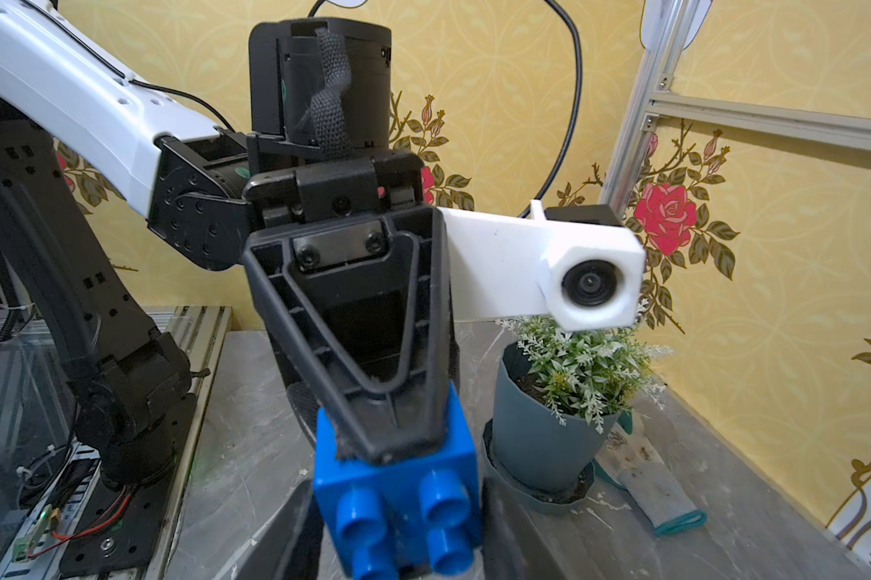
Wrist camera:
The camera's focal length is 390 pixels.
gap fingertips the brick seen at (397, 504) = 1.6 centimetres
